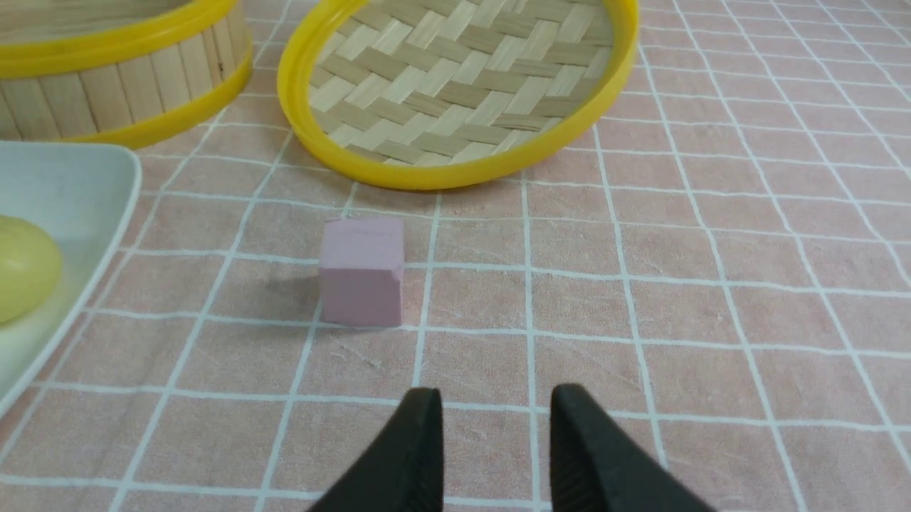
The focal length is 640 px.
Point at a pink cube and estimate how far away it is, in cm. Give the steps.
Position in the image: (361, 253)
Endpoints: (361, 218), (361, 326)
Size in the image = 326 - 218 = 108 px
True size ≈ 4.8 cm
Distance from the camera = focal length · true size / size in the image = 640 · 4.8 / 108 = 28.4 cm
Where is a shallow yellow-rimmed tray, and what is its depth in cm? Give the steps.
Position in the image: (441, 91)
Endpoints: (279, 94), (617, 94)
Size in the image = 617 - 279 = 338 px
True size ≈ 20.8 cm
Distance from the camera = focal length · true size / size in the image = 640 · 20.8 / 338 = 39.4 cm
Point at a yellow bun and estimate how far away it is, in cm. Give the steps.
Position in the image: (30, 251)
Endpoints: (31, 223), (31, 311)
Size in the image = 311 - 223 = 88 px
True size ≈ 3.7 cm
Distance from the camera = focal length · true size / size in the image = 640 · 3.7 / 88 = 26.9 cm
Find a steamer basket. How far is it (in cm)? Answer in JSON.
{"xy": [124, 68], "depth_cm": 35.7}
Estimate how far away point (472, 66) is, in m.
0.427
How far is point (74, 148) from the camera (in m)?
0.337
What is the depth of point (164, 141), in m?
0.392
